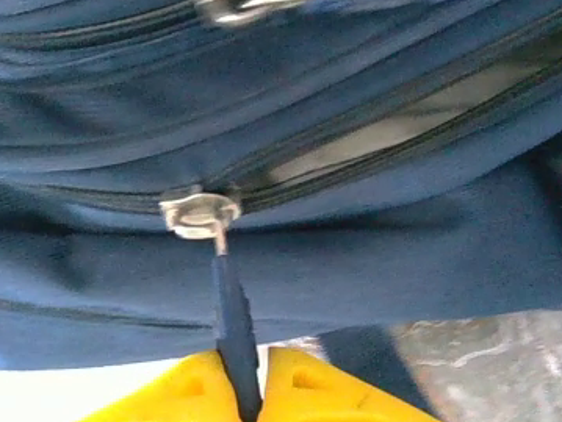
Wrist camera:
The distance between the camera and the surface at (88,180) comes out to 118 mm.
Of the surface at (310,103) and the surface at (121,369), the camera is closer to the surface at (310,103).
The additional distance from the camera to the surface at (110,389), beyond the surface at (126,402), is 139 mm.
